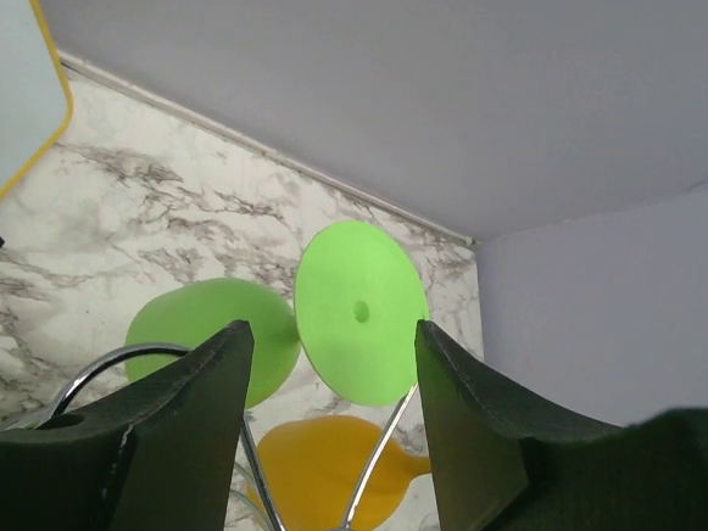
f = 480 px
Depth to the surface at (366, 362), please. In millimeters, please. Estimated at 185 mm.
What is the Euclidean distance between the surface at (366, 362) and the surface at (386, 448), in millimeters? Looks like 121 mm.
Could you estimate how far the surface at (413, 419) is from the camera, in millimeters? Somewhere near 749 mm.
Estimate the distance from the camera to the surface at (245, 14). In millimeters, please. Somewhere near 420 mm.
Quick one: the surface at (315, 447) nearer the lens than the surface at (446, 482)? Return a boolean. false
